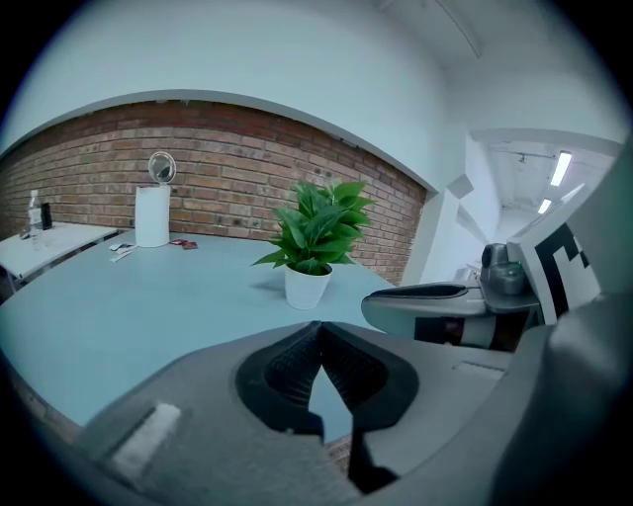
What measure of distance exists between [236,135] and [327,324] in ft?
2.81

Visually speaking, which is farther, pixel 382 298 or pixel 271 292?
pixel 271 292

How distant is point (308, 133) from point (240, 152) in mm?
364

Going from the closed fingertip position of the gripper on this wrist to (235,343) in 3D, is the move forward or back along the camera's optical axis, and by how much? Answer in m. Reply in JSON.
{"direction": "back", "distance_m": 0.044}

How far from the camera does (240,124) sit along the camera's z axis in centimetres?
54.4

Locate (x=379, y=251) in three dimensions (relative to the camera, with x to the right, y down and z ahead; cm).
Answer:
(49.3, 0.7, 114.2)

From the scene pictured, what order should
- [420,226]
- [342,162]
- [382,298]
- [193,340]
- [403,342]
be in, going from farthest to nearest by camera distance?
1. [420,226]
2. [342,162]
3. [193,340]
4. [382,298]
5. [403,342]

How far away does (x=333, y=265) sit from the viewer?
0.63 m

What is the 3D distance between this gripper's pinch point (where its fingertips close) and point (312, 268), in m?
0.18

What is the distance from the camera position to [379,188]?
3.153 ft

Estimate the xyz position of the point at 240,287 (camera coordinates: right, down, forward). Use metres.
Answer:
(-0.188, 0.090, 0.337)

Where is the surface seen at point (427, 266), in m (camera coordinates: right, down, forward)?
(1.020, 0.146, 1.198)

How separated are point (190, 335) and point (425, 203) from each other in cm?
170.8

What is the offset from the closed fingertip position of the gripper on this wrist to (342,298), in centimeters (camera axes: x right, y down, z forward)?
(6.0, 7.7, 27.9)

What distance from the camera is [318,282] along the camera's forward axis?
0.951 feet

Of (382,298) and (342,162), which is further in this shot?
(342,162)

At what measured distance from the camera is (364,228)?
1.01m

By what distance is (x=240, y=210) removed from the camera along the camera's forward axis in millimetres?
682

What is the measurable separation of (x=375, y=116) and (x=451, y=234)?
1.37 metres

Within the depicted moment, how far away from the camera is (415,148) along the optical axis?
82.6cm

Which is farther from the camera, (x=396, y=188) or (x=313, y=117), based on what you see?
(x=396, y=188)

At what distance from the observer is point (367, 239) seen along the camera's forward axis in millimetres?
1054

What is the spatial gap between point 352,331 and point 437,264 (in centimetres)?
169.1

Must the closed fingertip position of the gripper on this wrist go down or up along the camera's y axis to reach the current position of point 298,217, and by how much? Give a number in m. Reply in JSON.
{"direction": "up", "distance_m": 0.104}

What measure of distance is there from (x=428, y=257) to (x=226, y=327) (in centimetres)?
150.1

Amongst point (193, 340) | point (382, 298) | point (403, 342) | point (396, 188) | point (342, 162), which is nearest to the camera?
point (403, 342)

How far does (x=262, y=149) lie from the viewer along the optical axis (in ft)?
2.06
